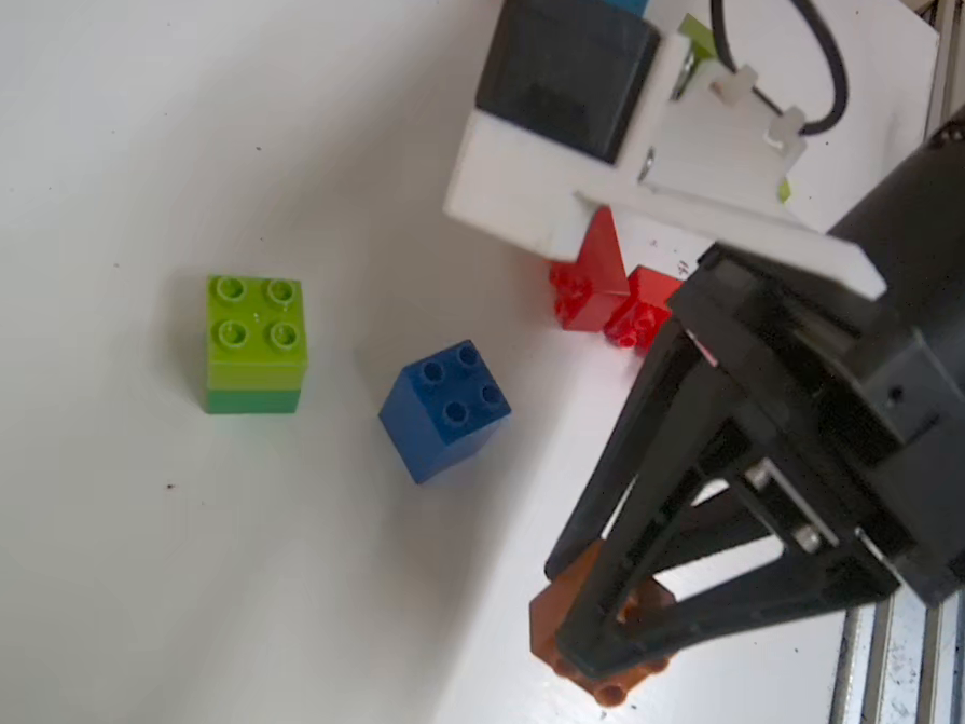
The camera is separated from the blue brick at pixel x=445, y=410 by 25.6 cm.
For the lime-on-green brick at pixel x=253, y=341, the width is 3.2 cm.
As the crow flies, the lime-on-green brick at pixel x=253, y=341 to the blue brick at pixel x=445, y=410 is 6.8 cm.
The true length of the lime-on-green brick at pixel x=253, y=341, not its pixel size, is 4.6 cm.
